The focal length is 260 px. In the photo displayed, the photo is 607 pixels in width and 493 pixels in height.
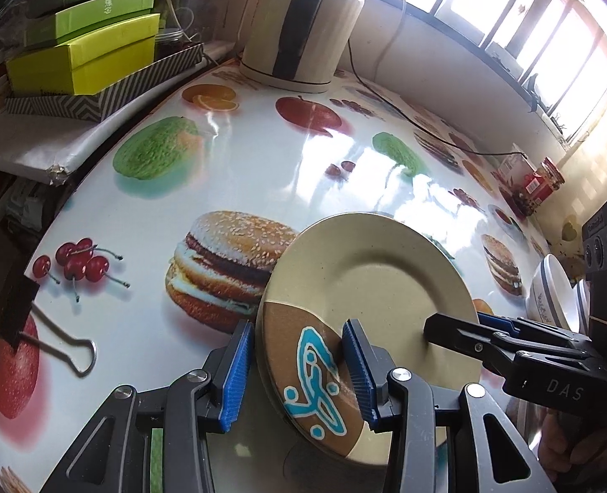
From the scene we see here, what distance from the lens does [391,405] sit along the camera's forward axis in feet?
0.211

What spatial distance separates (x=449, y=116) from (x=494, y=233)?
1.242 feet

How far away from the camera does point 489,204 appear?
13.00 inches

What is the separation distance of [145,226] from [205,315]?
0.074m

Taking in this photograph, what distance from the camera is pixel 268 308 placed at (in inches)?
4.29

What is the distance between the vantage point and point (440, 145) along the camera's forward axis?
0.381 metres

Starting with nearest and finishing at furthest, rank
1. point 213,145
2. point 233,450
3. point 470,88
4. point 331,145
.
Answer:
point 233,450 < point 213,145 < point 331,145 < point 470,88

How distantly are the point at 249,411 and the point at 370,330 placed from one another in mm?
77

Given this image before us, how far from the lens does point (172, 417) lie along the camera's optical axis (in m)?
0.052

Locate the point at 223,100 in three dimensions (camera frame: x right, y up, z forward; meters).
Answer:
(-0.089, 0.167, 0.248)

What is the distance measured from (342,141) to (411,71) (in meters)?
0.384

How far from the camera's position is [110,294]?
4.60 inches

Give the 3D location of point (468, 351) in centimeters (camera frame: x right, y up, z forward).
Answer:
(9.1, -5.5, 11.0)

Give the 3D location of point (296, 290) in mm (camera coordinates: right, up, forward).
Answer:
(-3, -21, 121)

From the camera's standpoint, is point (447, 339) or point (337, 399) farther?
point (447, 339)

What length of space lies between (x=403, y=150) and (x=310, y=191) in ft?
0.595

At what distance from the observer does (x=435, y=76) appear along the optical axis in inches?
16.94

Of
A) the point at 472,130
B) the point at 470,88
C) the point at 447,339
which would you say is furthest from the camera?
the point at 472,130

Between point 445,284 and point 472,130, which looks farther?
point 472,130

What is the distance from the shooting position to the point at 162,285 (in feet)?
0.431

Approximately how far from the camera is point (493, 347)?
96mm

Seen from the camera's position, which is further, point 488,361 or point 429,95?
point 429,95

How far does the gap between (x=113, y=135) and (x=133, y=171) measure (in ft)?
0.375
